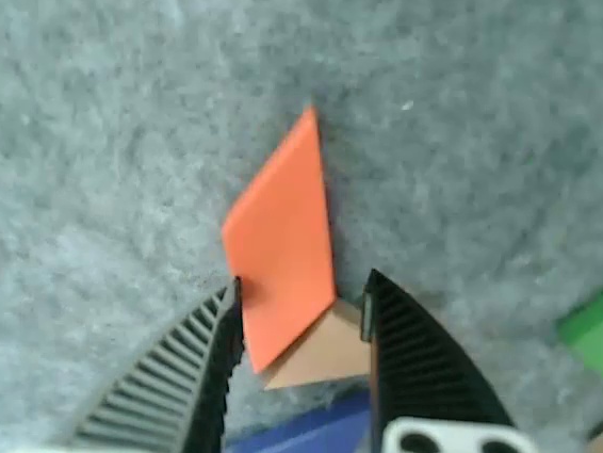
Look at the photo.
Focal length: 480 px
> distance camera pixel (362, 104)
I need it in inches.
4.2 inches
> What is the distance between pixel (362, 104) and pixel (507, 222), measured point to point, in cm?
4.9 centimeters
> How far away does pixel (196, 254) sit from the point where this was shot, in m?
0.122 meters
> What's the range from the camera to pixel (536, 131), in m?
0.112 meters
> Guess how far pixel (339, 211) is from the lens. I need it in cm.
11.8 centimeters
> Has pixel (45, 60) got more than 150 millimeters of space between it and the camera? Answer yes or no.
no
